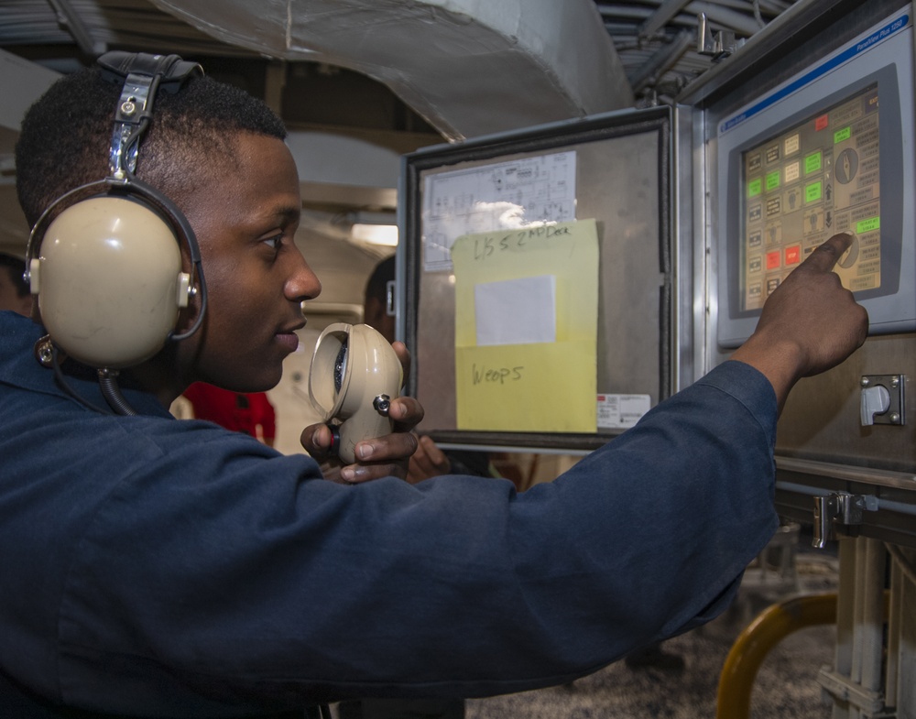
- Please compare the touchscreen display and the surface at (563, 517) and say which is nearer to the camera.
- I'd say the surface at (563, 517).
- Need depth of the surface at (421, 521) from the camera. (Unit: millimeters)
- The surface at (421, 521) sits about 670 mm away.
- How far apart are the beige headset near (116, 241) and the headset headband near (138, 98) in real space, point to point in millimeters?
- About 131 mm, straight-line.
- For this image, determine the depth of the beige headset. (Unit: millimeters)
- About 727 mm from the camera.
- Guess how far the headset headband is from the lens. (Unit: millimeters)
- About 780 mm.
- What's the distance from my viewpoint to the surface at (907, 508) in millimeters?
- The camera is 841 mm from the surface at (907, 508).
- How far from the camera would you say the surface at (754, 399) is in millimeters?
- Its depth is about 741 mm.
